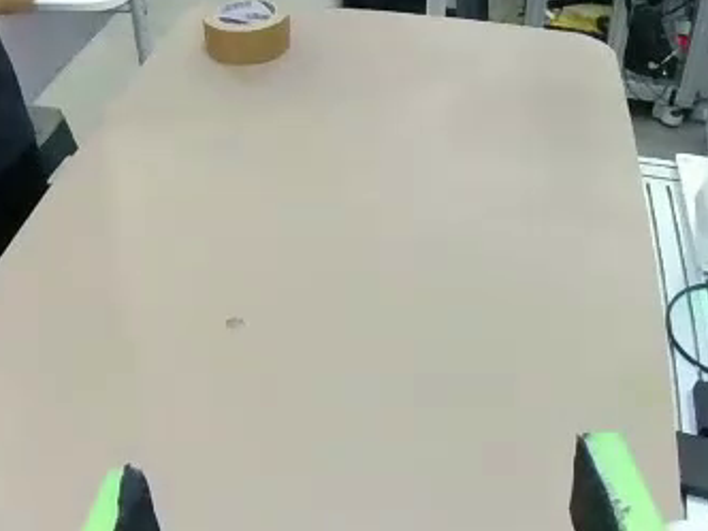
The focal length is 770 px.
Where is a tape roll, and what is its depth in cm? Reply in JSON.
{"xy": [248, 33], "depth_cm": 89.8}
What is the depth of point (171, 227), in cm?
71.0
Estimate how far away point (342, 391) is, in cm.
57.0
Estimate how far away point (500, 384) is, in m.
0.568
